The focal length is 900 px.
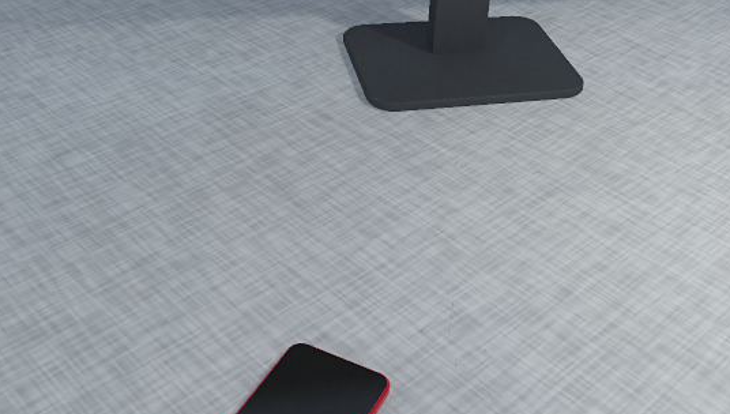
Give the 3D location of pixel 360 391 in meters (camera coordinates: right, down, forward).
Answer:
(-0.003, 0.114, 0.558)

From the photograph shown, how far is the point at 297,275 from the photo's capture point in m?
0.654

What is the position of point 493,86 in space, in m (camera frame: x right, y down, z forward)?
(0.125, -0.117, 0.867)

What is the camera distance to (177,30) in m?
0.962

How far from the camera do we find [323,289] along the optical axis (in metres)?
0.644

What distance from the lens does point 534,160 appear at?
785 mm

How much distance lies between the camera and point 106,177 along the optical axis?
2.439 ft

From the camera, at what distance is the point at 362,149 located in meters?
0.790

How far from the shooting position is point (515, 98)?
0.859 metres

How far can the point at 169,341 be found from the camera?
599mm

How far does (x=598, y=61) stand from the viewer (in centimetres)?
93.7

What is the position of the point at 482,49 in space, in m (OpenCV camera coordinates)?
(0.122, -0.163, 0.925)
